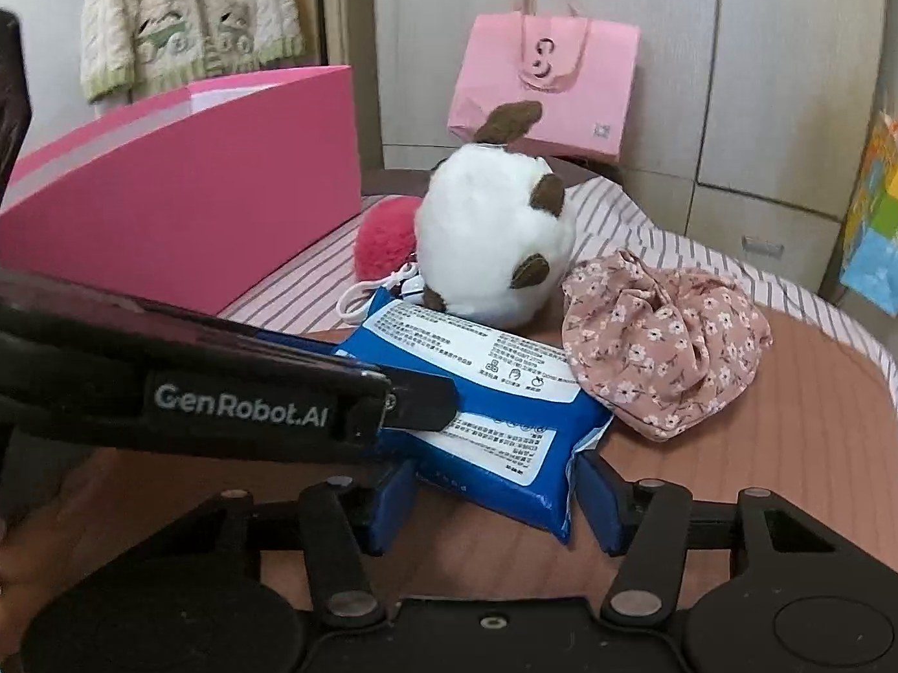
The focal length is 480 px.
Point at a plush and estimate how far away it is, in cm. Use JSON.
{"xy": [496, 239], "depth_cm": 18.6}
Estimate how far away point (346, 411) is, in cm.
9.6
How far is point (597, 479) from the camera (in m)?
0.115
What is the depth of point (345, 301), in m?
0.238
